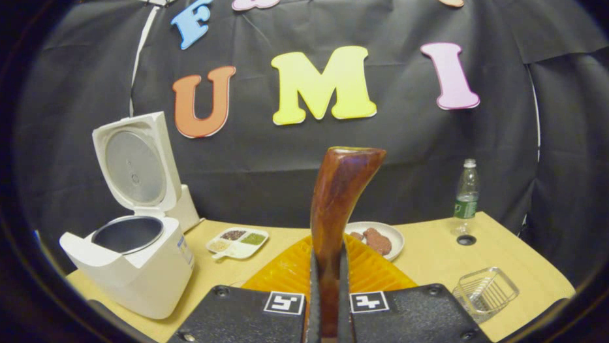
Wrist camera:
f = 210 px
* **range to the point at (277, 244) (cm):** 56.1
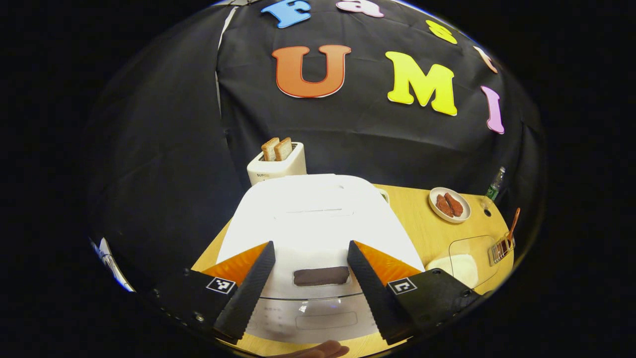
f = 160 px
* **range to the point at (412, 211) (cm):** 43.2
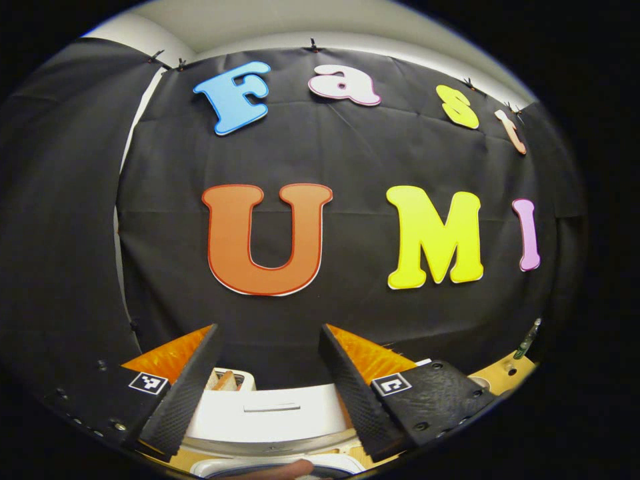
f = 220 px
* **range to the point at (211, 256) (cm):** 44.4
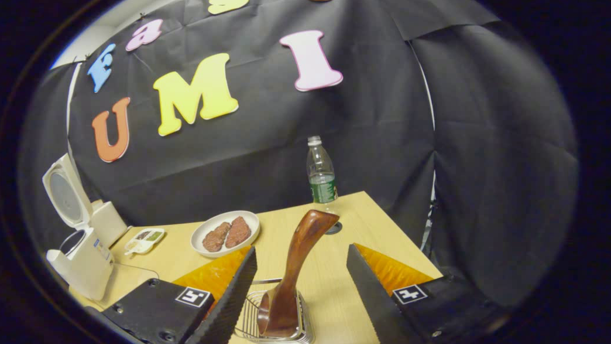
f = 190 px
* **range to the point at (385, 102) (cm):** 62.1
